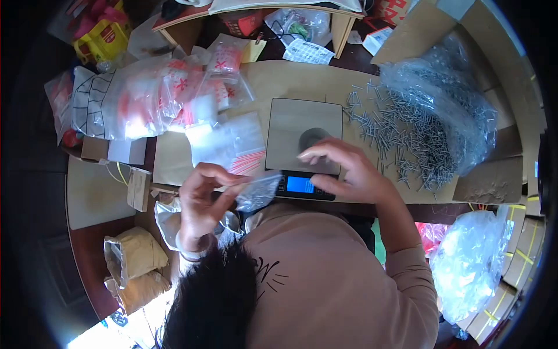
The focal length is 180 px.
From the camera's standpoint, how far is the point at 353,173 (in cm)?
21.2

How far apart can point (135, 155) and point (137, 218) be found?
0.89 meters

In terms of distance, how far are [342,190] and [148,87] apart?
453mm

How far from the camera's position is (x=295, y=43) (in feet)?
1.15

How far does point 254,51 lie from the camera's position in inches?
16.47

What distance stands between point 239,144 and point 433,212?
0.60 meters

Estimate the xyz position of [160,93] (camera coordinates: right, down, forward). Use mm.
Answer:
(-269, -180, 306)

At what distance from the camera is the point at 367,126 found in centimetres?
39.7

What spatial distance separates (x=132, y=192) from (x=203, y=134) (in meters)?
0.49

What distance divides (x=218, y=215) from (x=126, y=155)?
407 mm

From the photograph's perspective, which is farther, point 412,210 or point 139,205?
point 139,205

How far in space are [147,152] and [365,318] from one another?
0.64 meters

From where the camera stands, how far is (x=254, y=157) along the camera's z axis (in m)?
0.41

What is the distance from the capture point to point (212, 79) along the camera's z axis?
1.239 feet

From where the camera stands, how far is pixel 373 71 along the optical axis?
404mm

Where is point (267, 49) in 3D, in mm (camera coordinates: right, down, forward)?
(-35, -348, 412)

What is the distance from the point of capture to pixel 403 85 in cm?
36.5

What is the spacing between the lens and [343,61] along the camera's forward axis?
0.41 metres

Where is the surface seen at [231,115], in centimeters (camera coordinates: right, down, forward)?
(-11.9, -14.3, 41.1)
